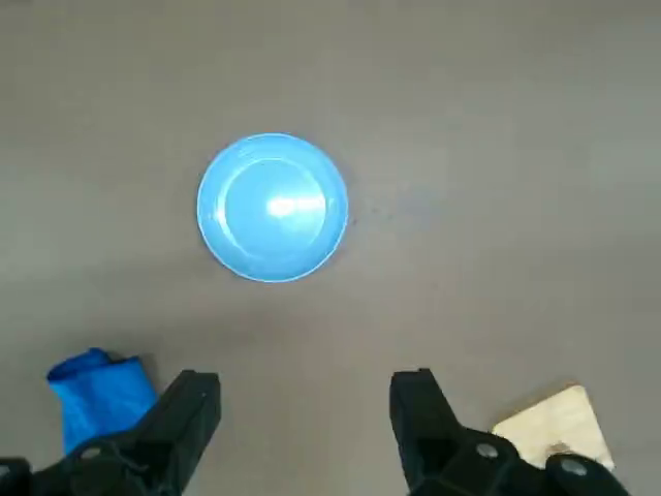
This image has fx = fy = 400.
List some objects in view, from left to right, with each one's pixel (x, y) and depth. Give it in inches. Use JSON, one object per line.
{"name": "blue cloth", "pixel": [98, 396], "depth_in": 20.2}
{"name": "blue plate", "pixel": [272, 207], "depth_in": 21.4}
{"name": "wooden board", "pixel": [566, 421], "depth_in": 24.3}

